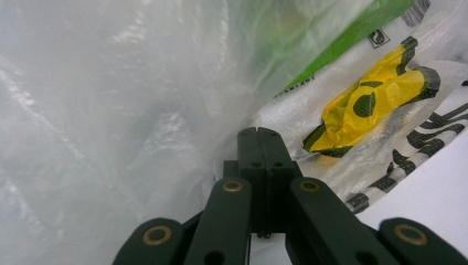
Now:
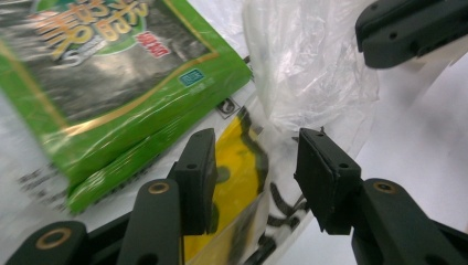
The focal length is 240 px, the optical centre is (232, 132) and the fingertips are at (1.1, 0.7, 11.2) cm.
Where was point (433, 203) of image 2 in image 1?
out of view
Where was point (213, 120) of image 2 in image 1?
[364, 49]
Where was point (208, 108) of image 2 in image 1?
[359, 37]
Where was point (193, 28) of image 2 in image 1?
out of view
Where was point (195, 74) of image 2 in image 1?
out of view
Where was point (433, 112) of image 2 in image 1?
out of view
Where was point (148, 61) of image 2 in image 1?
out of view
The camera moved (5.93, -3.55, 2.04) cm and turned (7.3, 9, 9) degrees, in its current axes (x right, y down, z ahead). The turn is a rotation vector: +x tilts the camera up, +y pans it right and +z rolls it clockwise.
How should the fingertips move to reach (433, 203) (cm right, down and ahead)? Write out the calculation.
In image 1: out of view, so can't triangulate
Depth ≈ 17.6 cm
Right of the camera ≈ 14.9 cm
Down from the camera ≈ 5.3 cm
From the fingertips = (right, down, depth) - fingertips = (14.9, 5.3, 17.6) - (1.1, 0.7, 11.2) = (13.8, 4.6, 6.4) cm
Would closing now pinch that exact spot? no
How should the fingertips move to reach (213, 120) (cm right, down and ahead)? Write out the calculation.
In image 1: (364, 49)
Lens distortion: small
Corrected for the turn = (364, 49) rotated by (-7.3, -9, -9) degrees = (304, 71)
Disparity in x = 304 - 213 = 91 px
Pixels from centre = 304 - 232 = 72 px
Depth = (focal length · move right - pixels from centre · move ahead) / disparity = (240 · 5.93 - 72 · 2.04) / 91 = (1423.2 - 146.88) / 91 = 1276.32 / 91 = 14.0 cm
Right of the camera = (x - centre x) · depth / focal length = (213 - 232) · 14.0 / 240 = -1.1 cm
Down from the camera = (y - centre y) · depth / focal length = (120 - 132) · 14.0 / 240 = -0.7 cm
From the fingertips = (right, down, depth) - fingertips = (-1.1, -0.7, 14.0) - (1.1, 0.7, 11.2) = (-2.2, -1.4, 2.8) cm
Would closing now pinch that exact spot? no
